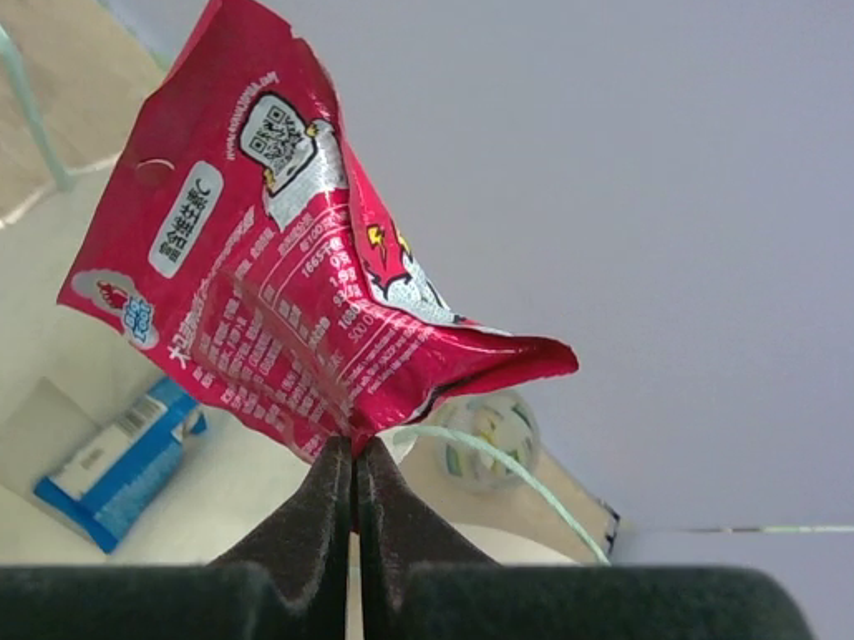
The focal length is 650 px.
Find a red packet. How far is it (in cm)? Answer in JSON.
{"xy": [246, 254], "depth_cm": 13.7}
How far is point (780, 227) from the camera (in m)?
0.41
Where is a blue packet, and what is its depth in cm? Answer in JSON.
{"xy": [118, 473], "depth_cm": 42.8}
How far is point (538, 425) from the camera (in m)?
0.69
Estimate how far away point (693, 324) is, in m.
0.50
